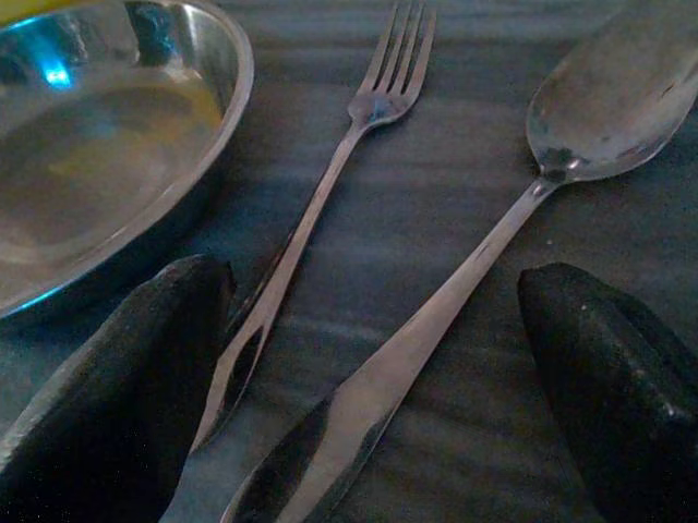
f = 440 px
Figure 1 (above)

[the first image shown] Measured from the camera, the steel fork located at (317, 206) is 127 millimetres away.
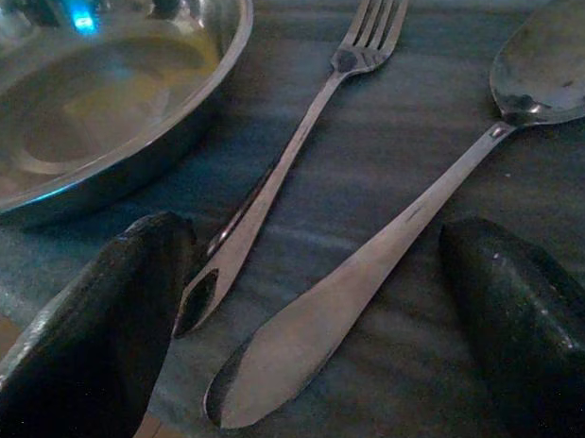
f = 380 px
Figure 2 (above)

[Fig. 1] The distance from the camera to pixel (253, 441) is 98 millimetres.
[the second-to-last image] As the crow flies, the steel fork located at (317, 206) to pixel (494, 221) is 49 millimetres.
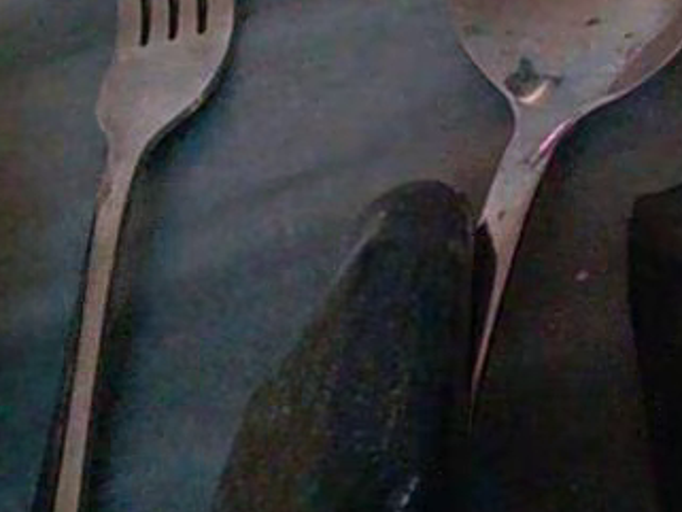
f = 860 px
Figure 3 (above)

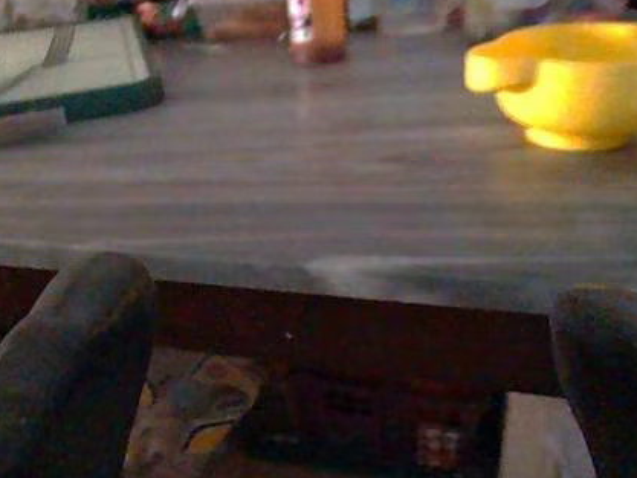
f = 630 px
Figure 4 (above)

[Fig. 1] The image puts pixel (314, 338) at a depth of 108 millimetres.
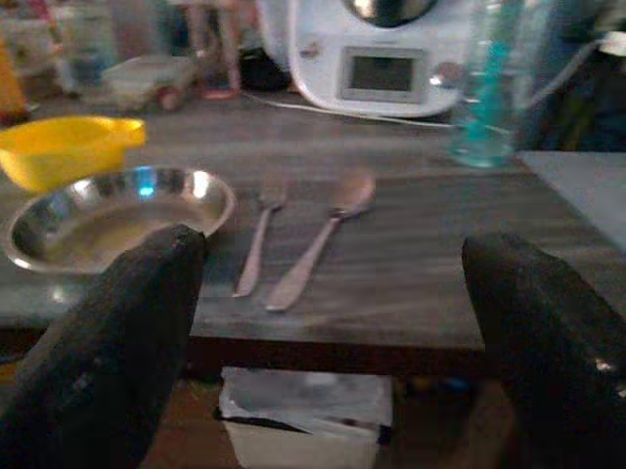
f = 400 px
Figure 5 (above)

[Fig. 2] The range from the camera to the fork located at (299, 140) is 122 millimetres.
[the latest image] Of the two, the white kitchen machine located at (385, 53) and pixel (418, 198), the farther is the white kitchen machine located at (385, 53).
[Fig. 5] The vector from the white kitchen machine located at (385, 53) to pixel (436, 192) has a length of 288 millimetres.
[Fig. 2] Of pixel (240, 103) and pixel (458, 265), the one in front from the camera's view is pixel (458, 265).
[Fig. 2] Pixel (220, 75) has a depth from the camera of 111 millimetres.
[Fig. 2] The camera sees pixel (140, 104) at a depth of 159 millimetres.
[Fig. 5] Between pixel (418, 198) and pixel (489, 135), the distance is 132 millimetres.
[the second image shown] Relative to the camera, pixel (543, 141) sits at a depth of 115 millimetres.
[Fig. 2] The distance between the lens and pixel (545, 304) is 62 millimetres.
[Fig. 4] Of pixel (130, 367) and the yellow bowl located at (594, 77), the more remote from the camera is the yellow bowl located at (594, 77).
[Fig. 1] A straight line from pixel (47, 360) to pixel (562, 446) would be 128 millimetres long.
